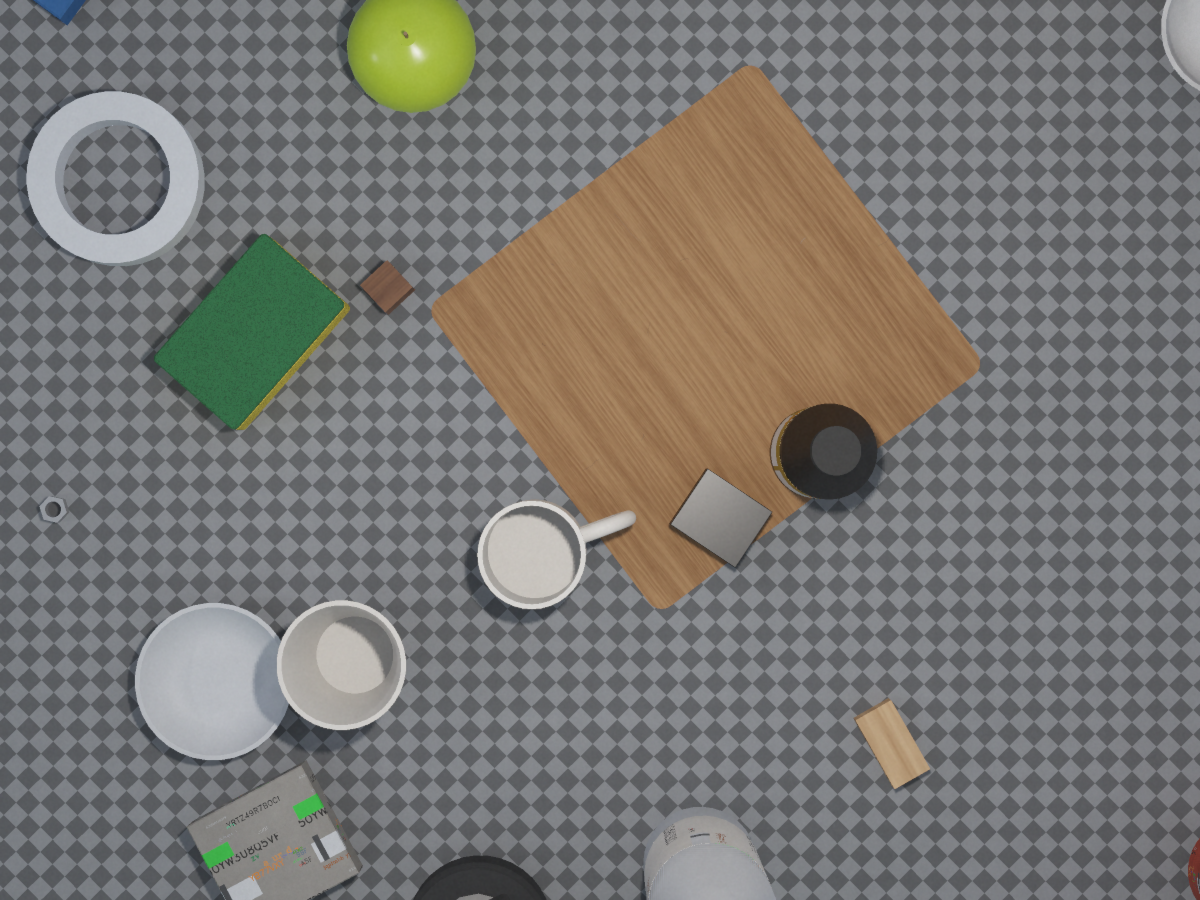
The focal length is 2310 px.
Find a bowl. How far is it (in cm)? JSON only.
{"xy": [211, 681], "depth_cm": 153.8}
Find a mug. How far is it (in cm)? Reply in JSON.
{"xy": [538, 551], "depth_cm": 153.8}
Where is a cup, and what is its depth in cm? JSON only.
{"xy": [341, 665], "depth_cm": 153.8}
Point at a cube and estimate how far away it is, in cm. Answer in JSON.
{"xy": [387, 287], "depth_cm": 152.0}
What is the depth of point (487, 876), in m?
1.51
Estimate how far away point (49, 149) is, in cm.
152.1
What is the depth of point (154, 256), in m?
1.54
